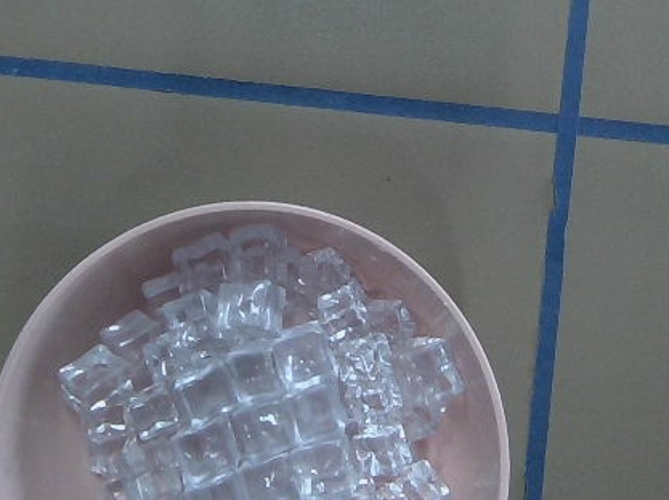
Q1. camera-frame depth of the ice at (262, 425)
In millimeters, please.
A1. 323

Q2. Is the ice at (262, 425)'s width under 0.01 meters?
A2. no

